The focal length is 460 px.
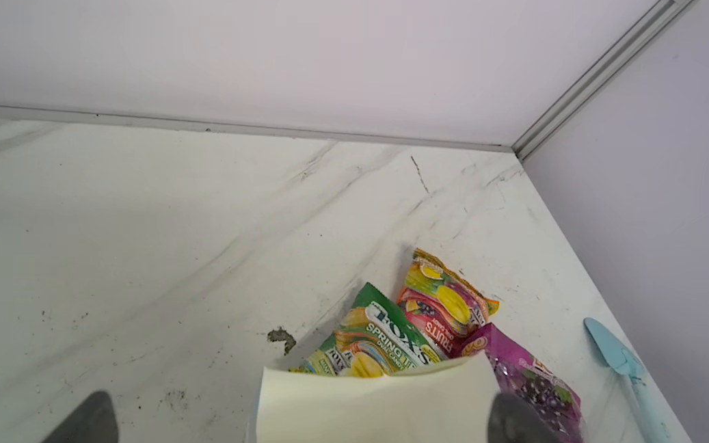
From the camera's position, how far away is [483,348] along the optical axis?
0.553m

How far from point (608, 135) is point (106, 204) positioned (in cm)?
83.5

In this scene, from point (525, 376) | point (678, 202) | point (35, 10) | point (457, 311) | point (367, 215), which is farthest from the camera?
point (678, 202)

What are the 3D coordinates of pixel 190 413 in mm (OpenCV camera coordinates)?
(-152, 162, 432)

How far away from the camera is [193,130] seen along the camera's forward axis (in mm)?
595

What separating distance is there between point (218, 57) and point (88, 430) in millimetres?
532

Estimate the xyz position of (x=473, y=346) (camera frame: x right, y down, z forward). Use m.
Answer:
(0.131, 0.129, 0.564)

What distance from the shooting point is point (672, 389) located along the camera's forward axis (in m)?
0.826

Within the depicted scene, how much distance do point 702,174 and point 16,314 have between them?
0.922m

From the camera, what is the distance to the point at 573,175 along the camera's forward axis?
93.0cm

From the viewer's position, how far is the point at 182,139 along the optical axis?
22.73 inches

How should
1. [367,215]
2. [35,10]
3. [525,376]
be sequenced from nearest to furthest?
[35,10] < [525,376] < [367,215]

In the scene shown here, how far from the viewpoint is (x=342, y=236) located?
628mm

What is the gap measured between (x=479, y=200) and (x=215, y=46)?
503mm

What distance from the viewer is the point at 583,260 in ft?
3.050

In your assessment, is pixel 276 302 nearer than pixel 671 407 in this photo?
Yes

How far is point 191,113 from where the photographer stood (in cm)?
60.6

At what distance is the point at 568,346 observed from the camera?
72.7cm

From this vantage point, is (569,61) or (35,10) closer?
(35,10)

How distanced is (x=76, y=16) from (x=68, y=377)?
335 mm

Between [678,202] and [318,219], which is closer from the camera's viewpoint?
[318,219]

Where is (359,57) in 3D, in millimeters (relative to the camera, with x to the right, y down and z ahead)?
(6, -219, 632)

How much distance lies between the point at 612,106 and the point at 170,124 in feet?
2.500
